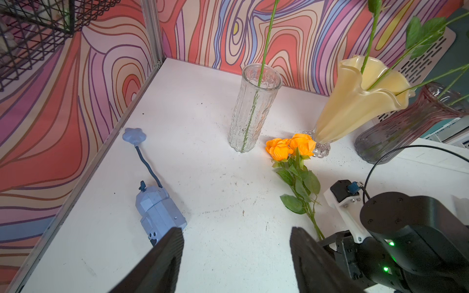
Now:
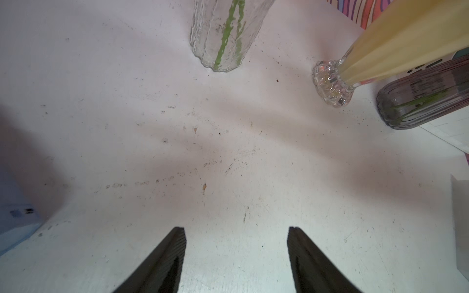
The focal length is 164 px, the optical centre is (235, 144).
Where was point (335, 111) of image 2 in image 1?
[319, 160]
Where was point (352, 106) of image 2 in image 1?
[334, 154]
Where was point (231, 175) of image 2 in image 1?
[256, 205]
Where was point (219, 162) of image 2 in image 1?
[249, 198]
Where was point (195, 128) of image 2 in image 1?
[235, 183]
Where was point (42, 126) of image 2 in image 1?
[178, 189]
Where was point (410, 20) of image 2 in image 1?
[333, 116]
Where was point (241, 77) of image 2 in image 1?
[256, 152]
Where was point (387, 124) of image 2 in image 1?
[368, 162]
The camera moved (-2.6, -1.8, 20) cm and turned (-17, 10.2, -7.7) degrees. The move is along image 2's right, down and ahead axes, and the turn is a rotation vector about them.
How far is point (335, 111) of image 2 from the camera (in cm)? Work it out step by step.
Match in image 1: (319, 160)
Lens distortion: small
With the camera's turn undone = (319, 160) rotated by (17, -10.2, 7.7) degrees = (286, 120)
Disparity in x = 286 - 335 = -49 px
Pixels from centre = 286 - 235 = 51 px
Depth = (focal length × move right - pixels from centre × move ahead) / disparity = (164 × (-2.6) - 51 × 20) / (-49) = (-426.4 - 1020) / (-49) = -1446.4 / (-49) = 29.5 cm
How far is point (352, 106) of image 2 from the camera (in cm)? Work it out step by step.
Match in image 1: (334, 154)
Lens distortion: small
With the camera's turn undone = (334, 154) rotated by (17, -10.2, 7.7) degrees = (300, 116)
Disparity in x = 300 - 352 = -52 px
Pixels from centre = 300 - 235 = 65 px
Depth = (focal length × move right - pixels from centre × move ahead) / disparity = (164 × (-2.6) - 65 × 20) / (-52) = (-426.4 - 1300) / (-52) = -1726.4 / (-52) = 33.2 cm
